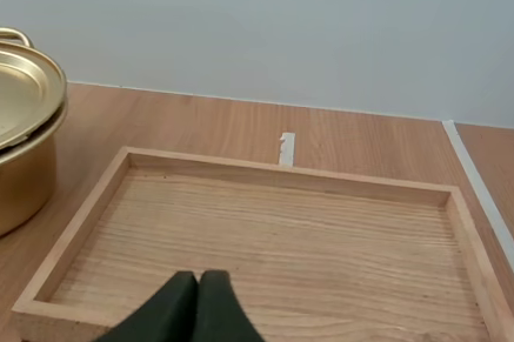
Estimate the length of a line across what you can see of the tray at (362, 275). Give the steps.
Real span ≈ 26.1 cm
Edge pixels: (59, 239), (507, 304)
Span in pixels = √((507 - 59)² + (304 - 239)²) = 453 px
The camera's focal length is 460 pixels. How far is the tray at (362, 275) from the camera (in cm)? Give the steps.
Distance = focal length · real span / span in pixels = 460 · 26.1 / 453 = 26.5 cm
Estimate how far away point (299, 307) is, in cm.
26.1
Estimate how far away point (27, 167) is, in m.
0.29
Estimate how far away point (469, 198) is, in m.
0.37
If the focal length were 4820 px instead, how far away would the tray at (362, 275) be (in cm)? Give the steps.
Distance = focal length · real span / span in pixels = 4820 · 26.1 / 453 = 277.7 cm
